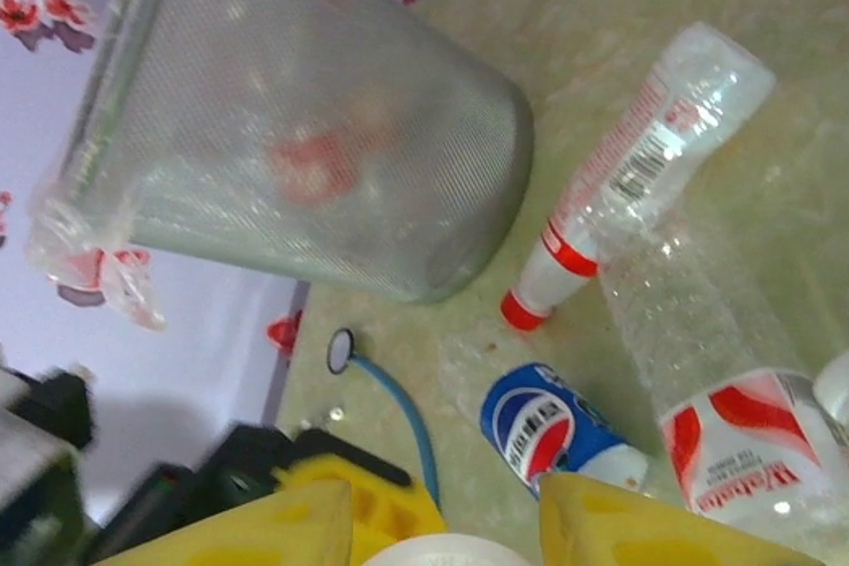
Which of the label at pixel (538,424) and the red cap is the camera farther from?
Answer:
red cap
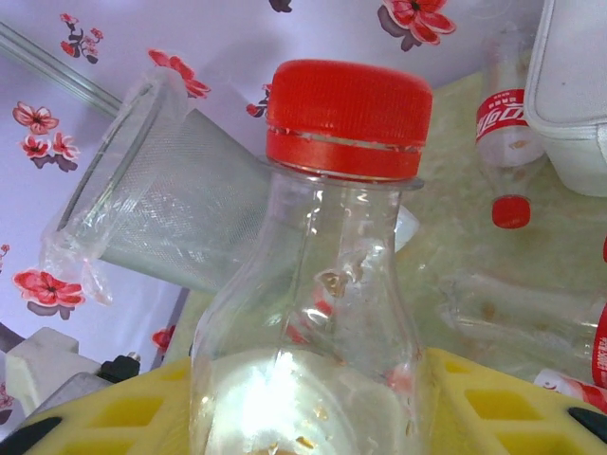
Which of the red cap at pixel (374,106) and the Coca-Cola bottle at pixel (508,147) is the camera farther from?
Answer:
Coca-Cola bottle
